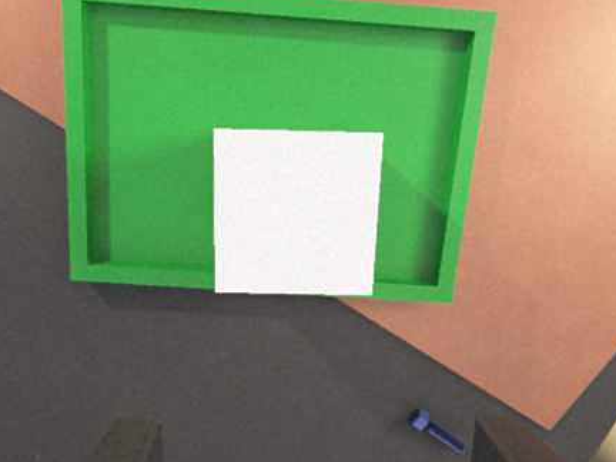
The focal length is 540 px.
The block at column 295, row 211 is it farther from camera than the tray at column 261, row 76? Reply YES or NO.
NO
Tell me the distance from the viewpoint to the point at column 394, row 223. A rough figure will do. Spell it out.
two hundred fifty-one millimetres
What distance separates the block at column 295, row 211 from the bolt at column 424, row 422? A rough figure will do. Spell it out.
one hundred forty-one millimetres
